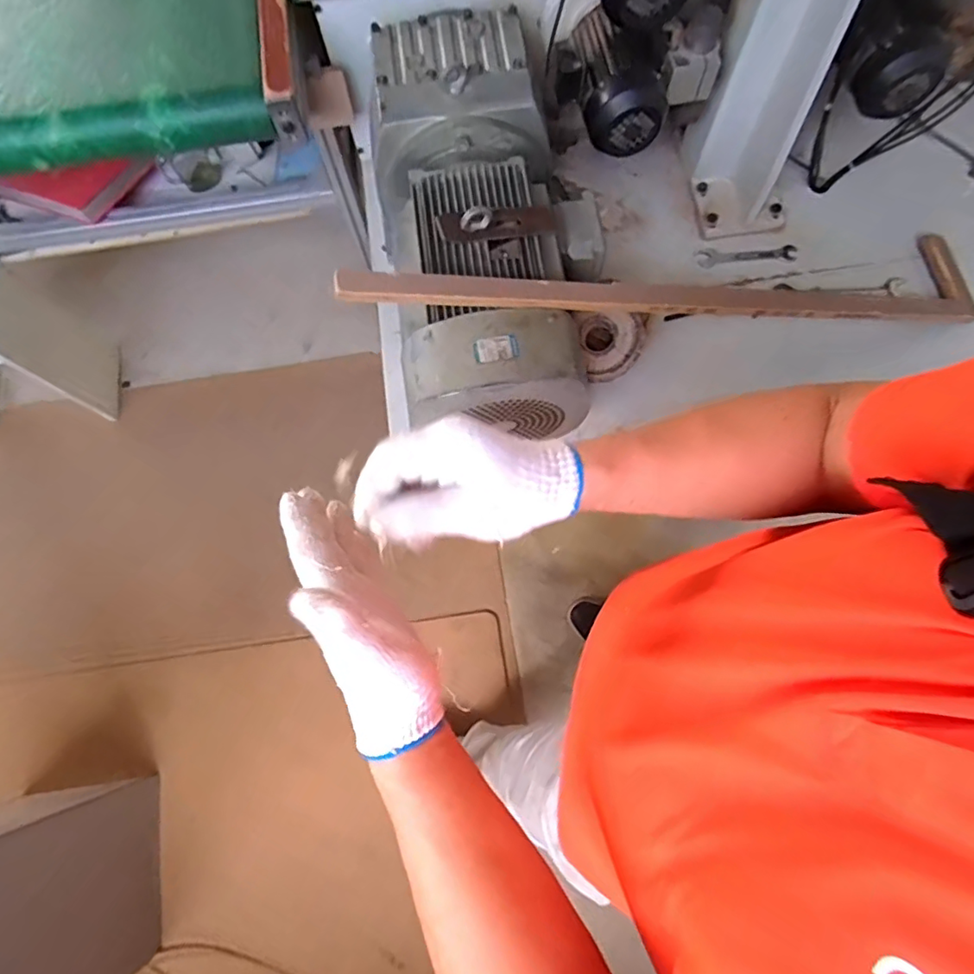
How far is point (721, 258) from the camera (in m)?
1.04
